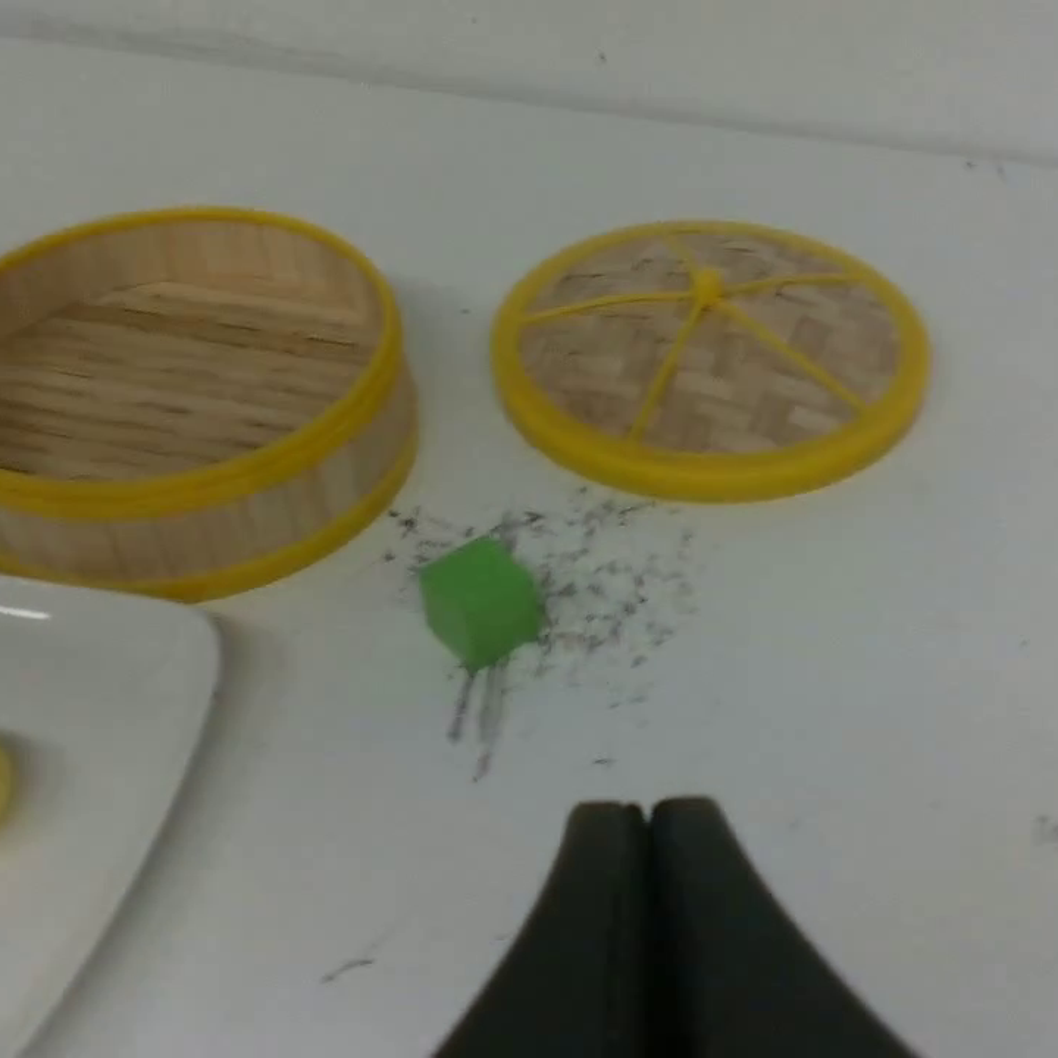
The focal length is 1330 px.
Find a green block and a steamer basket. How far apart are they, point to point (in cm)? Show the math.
Green block: pixel (484, 607), depth ≈ 52.0 cm
Steamer basket: pixel (157, 394), depth ≈ 62.6 cm
Gap across the image ≈ 18.7 cm
Depth gap = 62.6 - 52.0 = 10.6 cm
Total distance = √(gap across the image² + depth gap²) = √(18.7² + 10.6²) = 21.5 cm
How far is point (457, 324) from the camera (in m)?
0.719
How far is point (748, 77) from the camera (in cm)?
85.7
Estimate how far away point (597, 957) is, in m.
0.087
